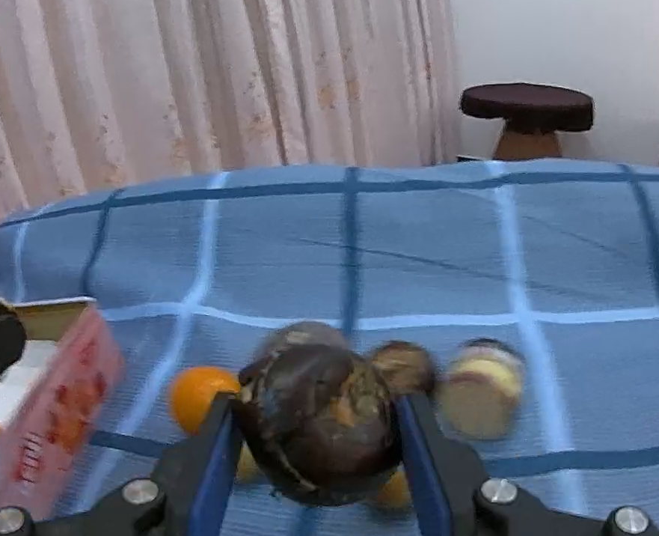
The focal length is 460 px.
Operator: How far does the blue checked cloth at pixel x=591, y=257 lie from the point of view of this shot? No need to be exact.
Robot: It's 10 inches away.
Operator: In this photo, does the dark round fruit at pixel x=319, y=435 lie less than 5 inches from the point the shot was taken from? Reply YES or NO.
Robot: YES
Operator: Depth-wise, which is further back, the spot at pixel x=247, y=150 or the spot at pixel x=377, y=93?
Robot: Probably the spot at pixel x=377, y=93.
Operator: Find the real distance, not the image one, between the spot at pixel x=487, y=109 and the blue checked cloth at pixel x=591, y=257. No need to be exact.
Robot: Straight line: 69 inches.
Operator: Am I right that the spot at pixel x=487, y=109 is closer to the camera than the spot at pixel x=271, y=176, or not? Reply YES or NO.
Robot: NO
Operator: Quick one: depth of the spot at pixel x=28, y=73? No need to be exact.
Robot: Roughly 32 inches.
